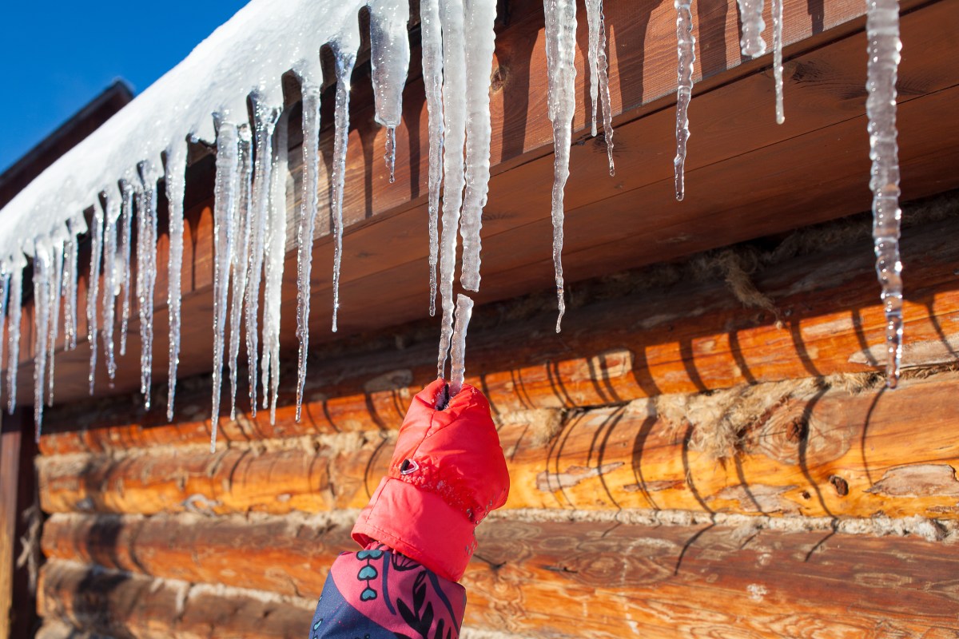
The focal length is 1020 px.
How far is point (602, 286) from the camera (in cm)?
169.6
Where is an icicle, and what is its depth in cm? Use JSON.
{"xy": [305, 239], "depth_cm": 142.0}
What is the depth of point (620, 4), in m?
1.093
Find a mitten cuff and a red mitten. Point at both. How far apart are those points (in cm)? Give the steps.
Mitten cuff: at (417, 527), depth ≈ 111.3 cm
Red mitten: at (439, 483), depth ≈ 112.5 cm
Difference in the image plane ≈ 5.2 cm
Depth difference = 112.5 − 111.3 = 1.2 cm
Distance = √(difference in the image plane² + depth difference²) = √(5.2² + 1.2²) = 5.3 cm
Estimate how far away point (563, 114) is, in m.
1.088
